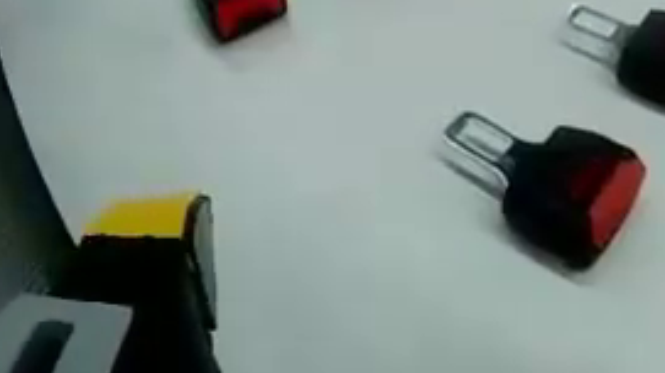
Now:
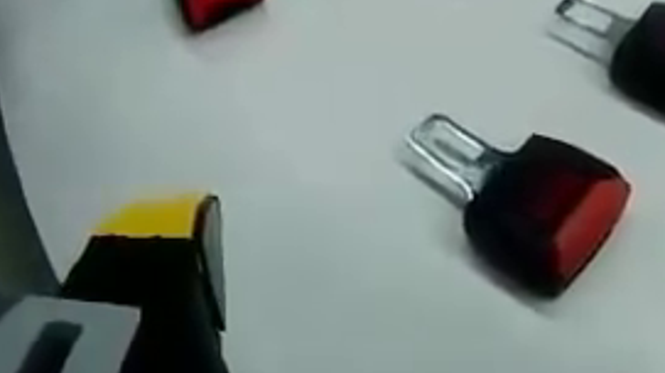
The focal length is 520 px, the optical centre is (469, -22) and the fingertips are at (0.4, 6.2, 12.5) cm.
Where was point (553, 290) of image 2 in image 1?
[587, 260]
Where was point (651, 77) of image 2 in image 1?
[654, 76]
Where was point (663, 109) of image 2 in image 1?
out of view
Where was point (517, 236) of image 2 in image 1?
[555, 213]
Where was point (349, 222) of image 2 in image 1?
[393, 212]
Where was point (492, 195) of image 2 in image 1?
[526, 181]
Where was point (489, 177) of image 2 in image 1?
[521, 166]
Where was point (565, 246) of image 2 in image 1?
[597, 219]
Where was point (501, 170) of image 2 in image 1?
[532, 159]
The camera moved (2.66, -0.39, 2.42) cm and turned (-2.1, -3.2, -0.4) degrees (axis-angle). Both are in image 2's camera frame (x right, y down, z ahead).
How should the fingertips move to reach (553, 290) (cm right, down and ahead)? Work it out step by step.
Match in image 1: (587, 260)
Lens distortion: too large to triangulate
Estimated depth ~ 15.9 cm
Right of the camera ~ 3.0 cm
Down from the camera ~ 11.1 cm
Offset = (right, down, depth) - fingertips = (3.0, 11.1, 15.9) - (0.4, 6.2, 12.5) = (2.6, 4.9, 3.4) cm
Between the fingers? no
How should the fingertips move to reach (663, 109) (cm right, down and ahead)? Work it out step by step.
Match in image 1: out of view, so can't triangulate
Estimated depth ~ 23.0 cm
Right of the camera ~ 9.2 cm
Down from the camera ~ 6.2 cm
Offset = (right, down, depth) - fingertips = (9.2, 6.2, 23.0) - (0.4, 6.2, 12.5) = (8.8, 0.0, 10.5) cm
Between the fingers? no
